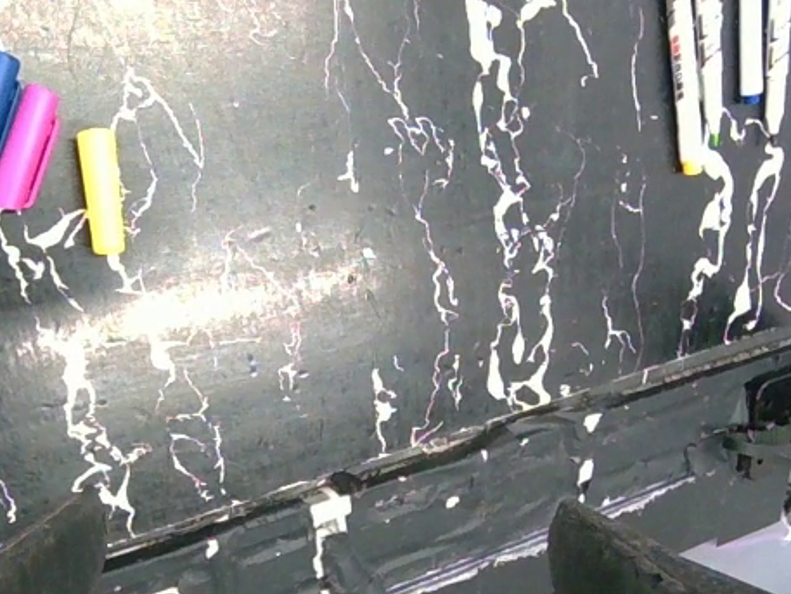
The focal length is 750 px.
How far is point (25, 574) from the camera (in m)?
0.11
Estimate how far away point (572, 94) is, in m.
0.34
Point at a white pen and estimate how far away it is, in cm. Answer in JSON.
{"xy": [689, 82], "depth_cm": 36.2}
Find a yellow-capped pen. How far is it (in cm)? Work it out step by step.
Position in the image: (99, 137)
Opposite edges: (95, 128), (110, 253)
Apparent span = √((110 - 95)² + (253 - 128)²) = 126 px
Actual span ≈ 4.2 cm
Distance from the camera = focal length · actual span / apparent span = 750 · 4.2 / 126 = 25.0 cm
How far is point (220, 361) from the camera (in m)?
0.31
